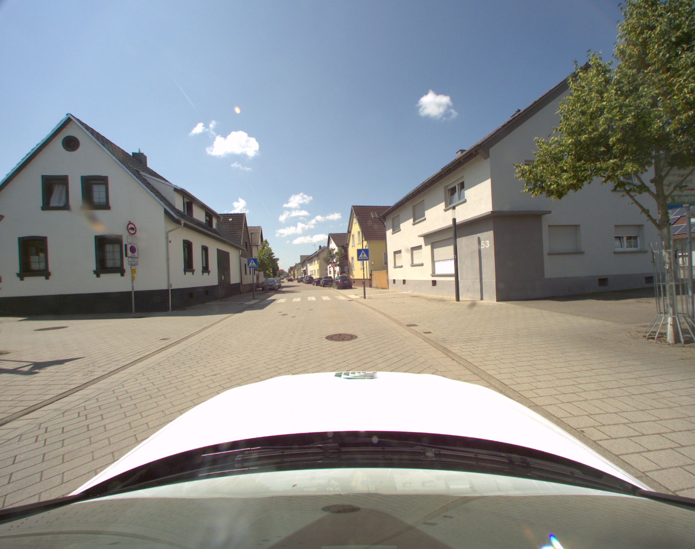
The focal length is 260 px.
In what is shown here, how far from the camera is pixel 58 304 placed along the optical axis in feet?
40.0

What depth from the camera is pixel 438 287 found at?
617 inches

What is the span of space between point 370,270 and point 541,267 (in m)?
18.1

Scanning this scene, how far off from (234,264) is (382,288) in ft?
48.4

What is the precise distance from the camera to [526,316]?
25.4 feet

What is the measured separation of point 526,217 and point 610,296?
4572mm

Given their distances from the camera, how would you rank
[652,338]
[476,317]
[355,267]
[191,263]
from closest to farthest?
[652,338]
[476,317]
[191,263]
[355,267]

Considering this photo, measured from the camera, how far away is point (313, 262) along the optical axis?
68642 mm

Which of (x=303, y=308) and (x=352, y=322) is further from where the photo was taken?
(x=303, y=308)

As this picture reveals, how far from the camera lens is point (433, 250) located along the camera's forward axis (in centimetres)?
1630

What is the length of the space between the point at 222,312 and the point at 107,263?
6.20 m

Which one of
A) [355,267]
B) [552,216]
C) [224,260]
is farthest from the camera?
[355,267]

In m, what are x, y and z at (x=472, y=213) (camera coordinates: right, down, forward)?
(5.73, -2.80, 12.36)

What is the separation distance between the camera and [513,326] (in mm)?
6650

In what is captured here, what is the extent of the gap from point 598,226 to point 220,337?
16402 millimetres

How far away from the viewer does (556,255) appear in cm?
1174

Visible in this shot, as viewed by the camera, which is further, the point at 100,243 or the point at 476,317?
the point at 100,243

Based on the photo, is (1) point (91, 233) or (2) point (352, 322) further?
(1) point (91, 233)

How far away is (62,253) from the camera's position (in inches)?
484

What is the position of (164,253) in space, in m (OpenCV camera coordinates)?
(-9.21, -0.94, 12.72)

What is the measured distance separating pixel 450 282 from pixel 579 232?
20.0 feet

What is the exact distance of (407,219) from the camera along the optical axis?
1943 centimetres

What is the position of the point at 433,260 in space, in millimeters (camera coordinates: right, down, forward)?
(5109, -800, 16406)
